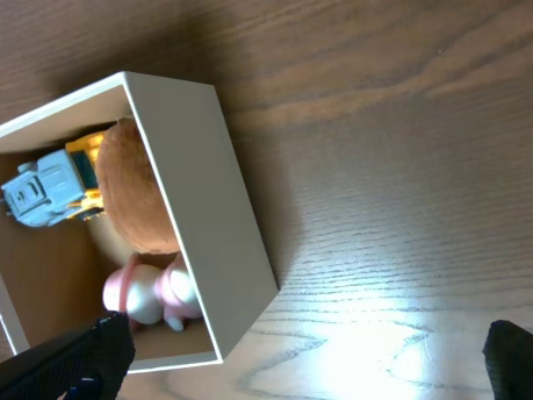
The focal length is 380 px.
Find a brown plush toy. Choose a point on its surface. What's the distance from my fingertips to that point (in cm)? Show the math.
Where the fingertips would meet: pixel (304, 346), depth: about 9.5 cm
Brown plush toy: pixel (129, 187), depth: about 25.1 cm
Ahead = object depth - fingertip depth = 25.1 - 9.5 = 15.6 cm
Right of the fingertips: about -11.7 cm
Down from the fingertips: about -4.8 cm
Distance = sqrt(ahead^2 + right^2 + down^2) = sqrt(15.6^2 + (-11.7)^2 + (-4.8)^2) = 20.1 cm
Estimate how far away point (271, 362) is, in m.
0.35
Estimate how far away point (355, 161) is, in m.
0.29
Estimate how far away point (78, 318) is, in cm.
36.1
